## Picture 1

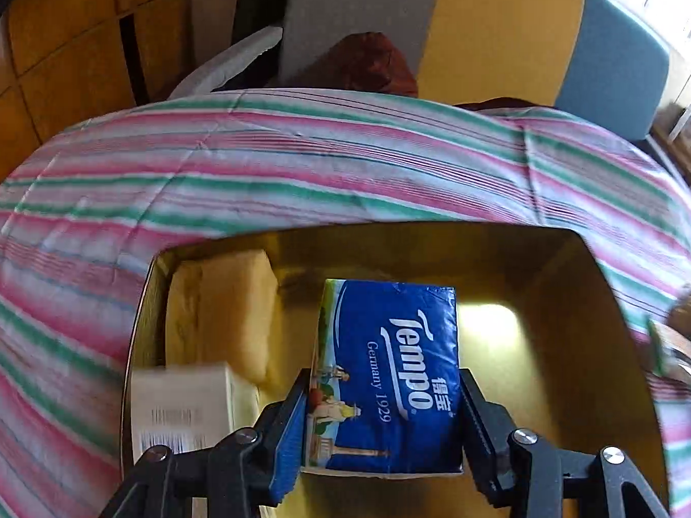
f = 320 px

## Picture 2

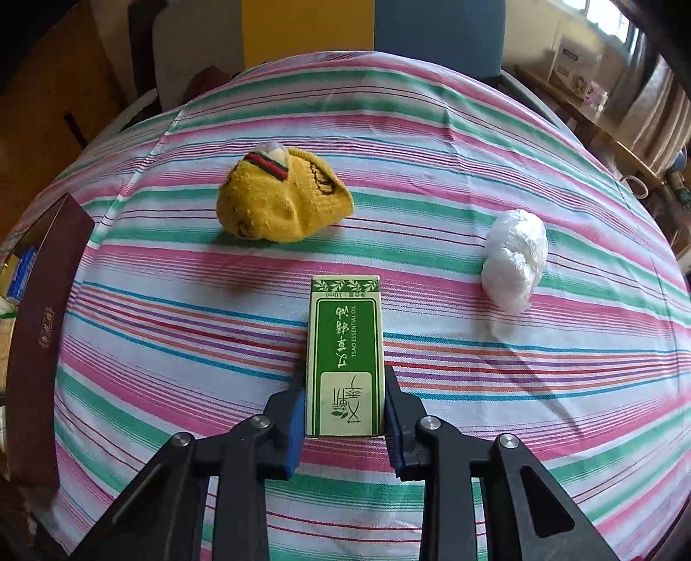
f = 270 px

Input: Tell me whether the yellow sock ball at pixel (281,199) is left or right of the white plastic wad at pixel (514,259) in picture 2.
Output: left
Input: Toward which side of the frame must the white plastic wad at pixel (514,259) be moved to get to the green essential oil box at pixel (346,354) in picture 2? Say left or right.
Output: left
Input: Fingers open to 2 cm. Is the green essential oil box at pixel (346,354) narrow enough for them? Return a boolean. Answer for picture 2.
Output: false
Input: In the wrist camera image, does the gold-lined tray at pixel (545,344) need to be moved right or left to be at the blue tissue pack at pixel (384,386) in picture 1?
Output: left
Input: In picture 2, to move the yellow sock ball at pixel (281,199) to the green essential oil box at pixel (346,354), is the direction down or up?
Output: down
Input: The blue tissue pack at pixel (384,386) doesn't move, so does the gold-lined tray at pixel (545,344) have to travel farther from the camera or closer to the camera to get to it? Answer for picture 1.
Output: closer
